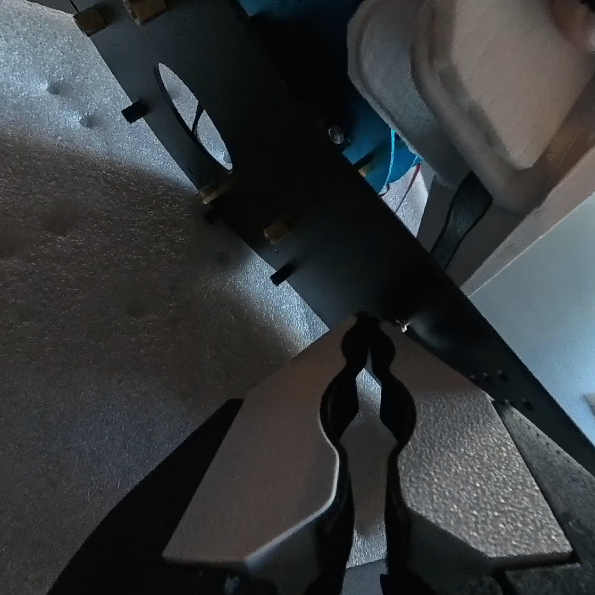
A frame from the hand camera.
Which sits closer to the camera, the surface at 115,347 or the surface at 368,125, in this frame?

The surface at 368,125.

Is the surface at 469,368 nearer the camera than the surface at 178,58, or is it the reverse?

The surface at 469,368.

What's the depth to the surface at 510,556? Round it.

About 0.05 metres.

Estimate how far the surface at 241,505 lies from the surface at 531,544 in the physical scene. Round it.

About 0.05 metres.

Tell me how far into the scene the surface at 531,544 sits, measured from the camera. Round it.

About 0.06 metres.

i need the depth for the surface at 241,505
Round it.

About 0.07 metres.

